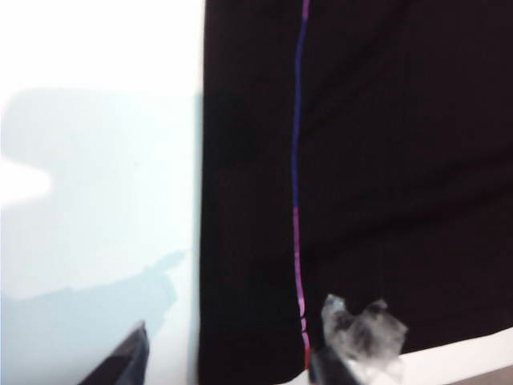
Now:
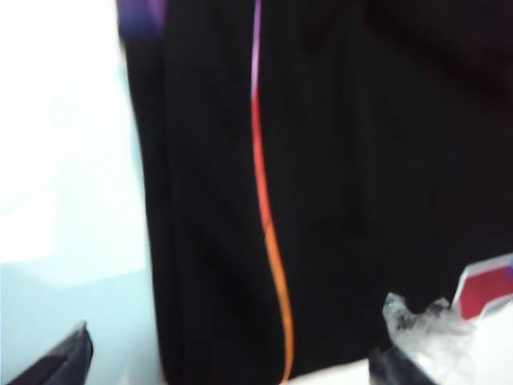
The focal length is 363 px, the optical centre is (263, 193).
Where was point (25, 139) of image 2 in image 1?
out of view
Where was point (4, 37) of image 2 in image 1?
out of view
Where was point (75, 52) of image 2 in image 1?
out of view
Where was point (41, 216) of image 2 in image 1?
out of view
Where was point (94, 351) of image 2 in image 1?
on the gripper
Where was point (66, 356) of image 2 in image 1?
on the gripper
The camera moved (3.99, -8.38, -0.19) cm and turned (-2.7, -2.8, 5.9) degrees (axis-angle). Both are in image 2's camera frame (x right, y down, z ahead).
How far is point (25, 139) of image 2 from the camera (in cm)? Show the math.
In image 1: out of view, so can't triangulate
Estimated depth ≈ 12.9 cm
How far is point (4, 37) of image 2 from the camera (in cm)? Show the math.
In image 1: out of view, so can't triangulate
Estimated depth ≈ 12.7 cm
